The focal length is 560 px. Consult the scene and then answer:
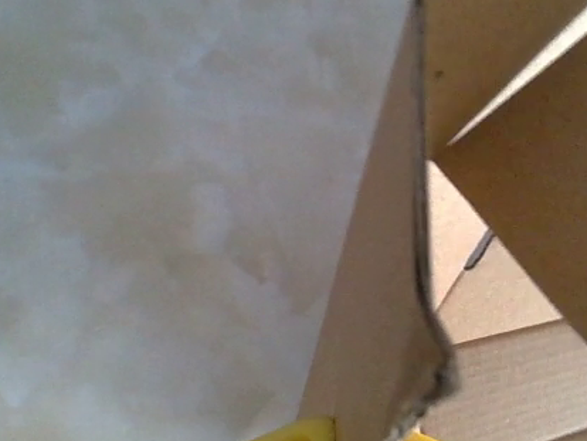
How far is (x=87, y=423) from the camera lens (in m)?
0.17

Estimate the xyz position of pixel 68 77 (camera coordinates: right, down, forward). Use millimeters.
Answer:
(-77, -49, 198)

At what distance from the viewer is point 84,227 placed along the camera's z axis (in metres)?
0.19

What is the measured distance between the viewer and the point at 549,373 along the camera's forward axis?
0.707 feet

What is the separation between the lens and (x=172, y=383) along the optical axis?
181 mm

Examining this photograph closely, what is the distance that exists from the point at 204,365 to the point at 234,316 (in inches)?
0.75

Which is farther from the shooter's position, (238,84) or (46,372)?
(238,84)

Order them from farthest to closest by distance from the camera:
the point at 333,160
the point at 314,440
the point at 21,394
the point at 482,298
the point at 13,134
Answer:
the point at 333,160 → the point at 482,298 → the point at 13,134 → the point at 21,394 → the point at 314,440

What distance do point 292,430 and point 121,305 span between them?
0.374 ft

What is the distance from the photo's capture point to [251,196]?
210 millimetres

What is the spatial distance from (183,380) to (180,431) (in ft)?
0.05

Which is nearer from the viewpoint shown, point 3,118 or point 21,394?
point 21,394

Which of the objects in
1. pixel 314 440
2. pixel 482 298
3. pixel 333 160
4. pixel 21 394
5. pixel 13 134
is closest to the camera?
pixel 314 440

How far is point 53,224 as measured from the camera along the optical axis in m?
0.18

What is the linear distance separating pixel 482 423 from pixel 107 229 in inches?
5.99

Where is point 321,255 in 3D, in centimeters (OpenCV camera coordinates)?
(1.1, 1.4, 21.2)

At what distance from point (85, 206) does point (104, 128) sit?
2.9 centimetres

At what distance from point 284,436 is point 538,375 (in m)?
0.17

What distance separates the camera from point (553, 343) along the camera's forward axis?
0.717 feet

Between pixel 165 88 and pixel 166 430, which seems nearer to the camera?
pixel 166 430

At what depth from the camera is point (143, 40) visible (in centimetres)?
21.2

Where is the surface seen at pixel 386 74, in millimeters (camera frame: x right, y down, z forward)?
(42, -65, 249)

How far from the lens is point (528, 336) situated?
21.6 centimetres
